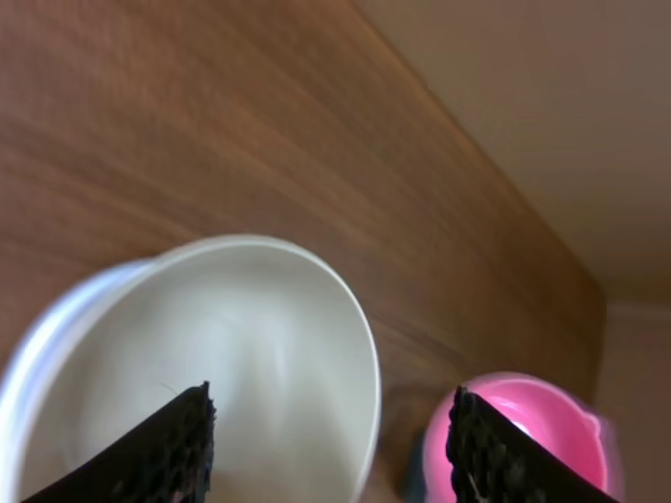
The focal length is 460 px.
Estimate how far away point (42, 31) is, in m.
0.225
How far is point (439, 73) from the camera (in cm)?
42.5
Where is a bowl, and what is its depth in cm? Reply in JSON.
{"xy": [234, 315], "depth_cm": 25.2}
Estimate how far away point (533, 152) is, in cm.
49.9
